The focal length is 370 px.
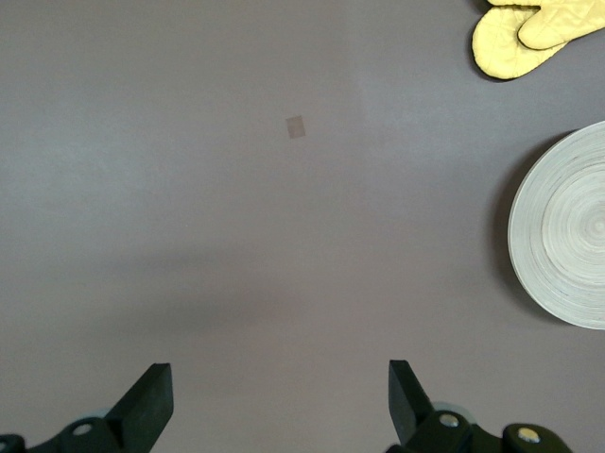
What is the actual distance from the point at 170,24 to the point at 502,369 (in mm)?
725

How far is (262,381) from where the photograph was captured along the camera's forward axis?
0.588 meters

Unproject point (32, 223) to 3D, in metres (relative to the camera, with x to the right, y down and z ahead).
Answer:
(-0.422, -0.012, 0.562)

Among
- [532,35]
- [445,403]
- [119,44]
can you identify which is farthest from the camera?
[445,403]

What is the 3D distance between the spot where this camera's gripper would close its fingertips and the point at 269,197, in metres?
0.401

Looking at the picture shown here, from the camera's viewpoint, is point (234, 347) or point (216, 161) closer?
point (216, 161)

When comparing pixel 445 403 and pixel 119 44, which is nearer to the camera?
pixel 119 44

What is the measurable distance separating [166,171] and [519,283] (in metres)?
0.563

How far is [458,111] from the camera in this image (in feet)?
1.728

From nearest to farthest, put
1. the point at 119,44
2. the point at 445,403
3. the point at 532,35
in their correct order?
the point at 532,35 → the point at 119,44 → the point at 445,403

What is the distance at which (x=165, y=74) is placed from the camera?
0.528m

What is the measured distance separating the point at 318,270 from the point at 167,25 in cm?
41.7

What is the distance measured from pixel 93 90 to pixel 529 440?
63.1 cm

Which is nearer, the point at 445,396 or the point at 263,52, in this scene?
the point at 263,52

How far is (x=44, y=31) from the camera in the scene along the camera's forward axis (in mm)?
524

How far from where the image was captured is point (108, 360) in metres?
0.590

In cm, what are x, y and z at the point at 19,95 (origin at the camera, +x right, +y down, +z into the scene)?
(-42.2, -19.9, 53.6)

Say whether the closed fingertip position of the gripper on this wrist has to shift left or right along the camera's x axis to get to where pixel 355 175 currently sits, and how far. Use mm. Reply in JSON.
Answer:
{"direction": "right", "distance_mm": 85}

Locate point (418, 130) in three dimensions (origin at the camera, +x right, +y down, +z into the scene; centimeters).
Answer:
(16.4, -14.6, 53.1)

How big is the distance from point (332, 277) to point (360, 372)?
16.2 cm

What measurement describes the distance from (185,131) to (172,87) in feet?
0.216

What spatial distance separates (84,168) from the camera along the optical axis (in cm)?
54.9

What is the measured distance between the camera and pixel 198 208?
552 mm

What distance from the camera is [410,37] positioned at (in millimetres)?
515

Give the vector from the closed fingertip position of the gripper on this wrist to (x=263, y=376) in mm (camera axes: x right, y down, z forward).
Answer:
(-57, 172, 422)

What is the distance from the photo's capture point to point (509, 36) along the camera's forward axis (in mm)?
496

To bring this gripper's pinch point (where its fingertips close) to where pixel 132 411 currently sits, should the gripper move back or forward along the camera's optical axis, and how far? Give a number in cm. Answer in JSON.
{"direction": "back", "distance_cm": 4.7}
